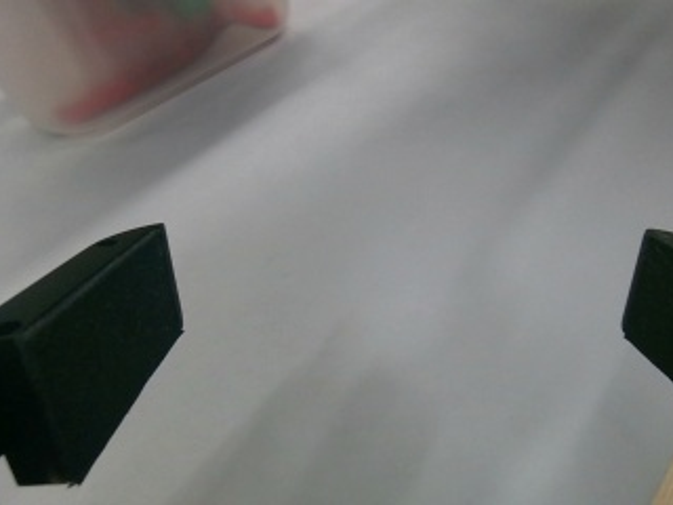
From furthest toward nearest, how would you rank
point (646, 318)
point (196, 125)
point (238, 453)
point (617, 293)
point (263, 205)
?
point (196, 125), point (263, 205), point (617, 293), point (238, 453), point (646, 318)

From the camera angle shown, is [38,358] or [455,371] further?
[455,371]

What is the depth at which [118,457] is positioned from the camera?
0.130 m

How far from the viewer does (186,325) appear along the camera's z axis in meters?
0.151

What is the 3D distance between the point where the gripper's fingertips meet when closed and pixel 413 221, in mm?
62

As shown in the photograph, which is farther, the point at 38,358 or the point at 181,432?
the point at 181,432

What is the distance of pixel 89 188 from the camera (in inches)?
7.28

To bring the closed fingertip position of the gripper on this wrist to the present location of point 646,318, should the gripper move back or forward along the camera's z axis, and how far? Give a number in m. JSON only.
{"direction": "back", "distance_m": 0.027}

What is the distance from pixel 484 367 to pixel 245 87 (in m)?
0.163

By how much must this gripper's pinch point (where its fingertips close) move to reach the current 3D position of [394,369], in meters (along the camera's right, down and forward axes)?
(0.000, 0.034, 0.029)

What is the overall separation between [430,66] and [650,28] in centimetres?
12.9

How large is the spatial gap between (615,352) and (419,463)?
0.237 ft

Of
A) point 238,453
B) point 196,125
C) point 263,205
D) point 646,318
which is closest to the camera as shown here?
point 646,318

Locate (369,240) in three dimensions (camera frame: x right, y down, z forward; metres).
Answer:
(0.012, -0.004, 0.166)

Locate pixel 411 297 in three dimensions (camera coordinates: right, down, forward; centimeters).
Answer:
(2.5, 1.5, 15.2)

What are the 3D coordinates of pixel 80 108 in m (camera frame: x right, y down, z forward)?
(-0.102, -0.058, 0.189)

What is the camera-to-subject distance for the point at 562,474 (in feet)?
0.395

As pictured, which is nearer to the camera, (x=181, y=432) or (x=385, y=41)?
(x=181, y=432)

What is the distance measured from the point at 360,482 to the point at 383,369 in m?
0.032

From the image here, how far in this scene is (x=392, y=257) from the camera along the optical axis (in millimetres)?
161

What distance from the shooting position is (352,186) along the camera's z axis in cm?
18.0

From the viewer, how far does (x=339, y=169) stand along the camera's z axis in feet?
0.609

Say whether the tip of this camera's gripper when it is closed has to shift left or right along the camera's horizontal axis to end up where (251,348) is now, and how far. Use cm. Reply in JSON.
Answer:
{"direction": "left", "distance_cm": 4.5}

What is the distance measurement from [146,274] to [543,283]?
0.129 metres

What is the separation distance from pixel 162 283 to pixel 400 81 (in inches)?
6.84

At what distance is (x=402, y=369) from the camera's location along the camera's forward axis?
0.139 m

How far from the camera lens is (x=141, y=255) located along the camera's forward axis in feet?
0.236
